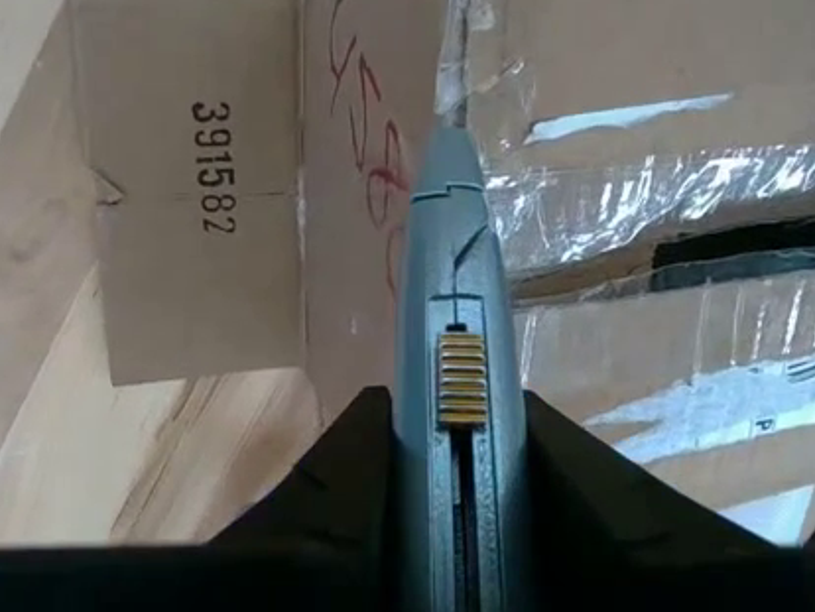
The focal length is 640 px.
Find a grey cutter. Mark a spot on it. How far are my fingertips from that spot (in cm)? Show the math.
Where the fingertips would meet: pixel (452, 421), depth ~ 10.9 cm
Grey cutter: pixel (449, 270), depth ~ 8.6 cm
Ahead = object depth - fingertip depth = 8.6 - 10.9 = -2.3 cm
Right of the fingertips ~ -0.3 cm
Down from the fingertips ~ -2.4 cm
Straight-line distance = sqrt(ahead**2 + right**2 + down**2) = sqrt((-2.3)**2 + (-0.3)**2 + (-2.4)**2) = 3.3 cm
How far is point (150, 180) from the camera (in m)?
0.23
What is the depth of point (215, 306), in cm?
25.5
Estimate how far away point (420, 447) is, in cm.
7.6
